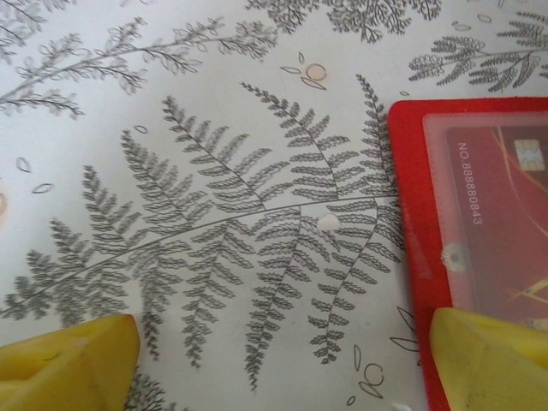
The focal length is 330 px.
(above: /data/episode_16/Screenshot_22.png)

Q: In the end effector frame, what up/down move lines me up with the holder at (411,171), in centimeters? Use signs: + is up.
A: +3.4
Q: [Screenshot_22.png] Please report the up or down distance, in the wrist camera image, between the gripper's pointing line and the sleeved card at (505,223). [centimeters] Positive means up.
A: +2.1
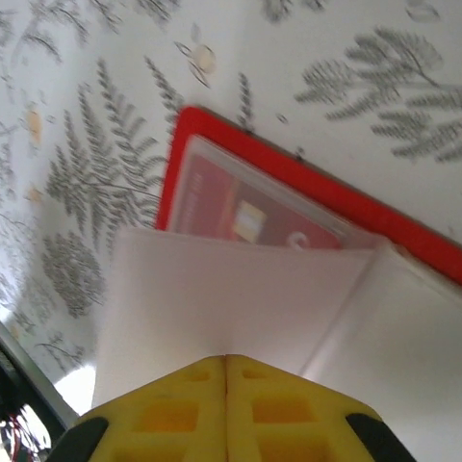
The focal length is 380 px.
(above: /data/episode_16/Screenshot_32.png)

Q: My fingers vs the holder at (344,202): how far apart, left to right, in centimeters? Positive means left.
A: -3.0
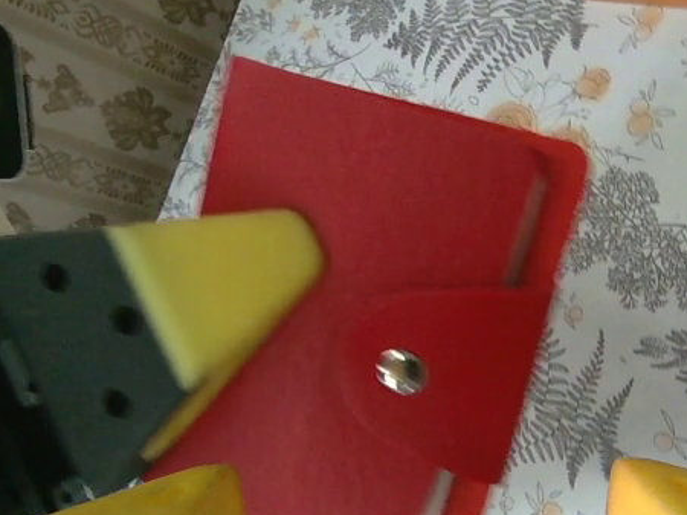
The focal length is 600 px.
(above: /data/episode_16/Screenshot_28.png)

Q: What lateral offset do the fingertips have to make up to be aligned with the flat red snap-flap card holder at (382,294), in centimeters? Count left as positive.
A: +0.9
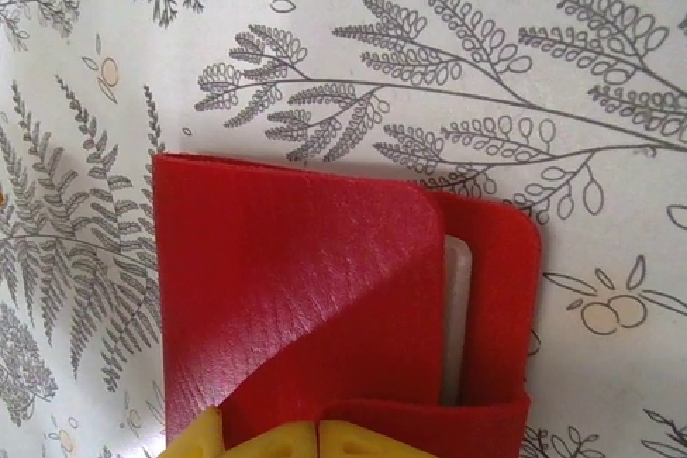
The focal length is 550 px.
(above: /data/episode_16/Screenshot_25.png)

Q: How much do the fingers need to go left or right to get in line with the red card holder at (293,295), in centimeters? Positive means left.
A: +0.4
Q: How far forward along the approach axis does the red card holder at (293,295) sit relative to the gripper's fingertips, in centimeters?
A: 1.9
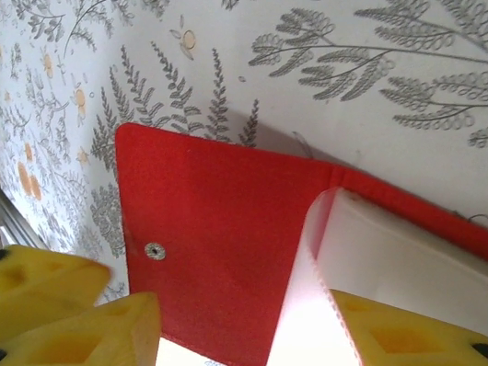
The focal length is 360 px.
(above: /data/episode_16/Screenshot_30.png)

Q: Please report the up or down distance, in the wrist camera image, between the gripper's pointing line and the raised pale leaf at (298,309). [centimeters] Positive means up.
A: -2.5
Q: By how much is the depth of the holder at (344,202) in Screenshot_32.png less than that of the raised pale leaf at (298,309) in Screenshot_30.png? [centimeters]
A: 2.9
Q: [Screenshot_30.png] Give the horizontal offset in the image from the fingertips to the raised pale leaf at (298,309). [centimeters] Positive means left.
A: -2.2
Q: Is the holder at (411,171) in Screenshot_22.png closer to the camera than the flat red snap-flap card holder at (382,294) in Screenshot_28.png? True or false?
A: True.
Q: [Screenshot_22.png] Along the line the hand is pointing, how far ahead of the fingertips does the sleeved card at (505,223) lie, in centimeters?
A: 2.3
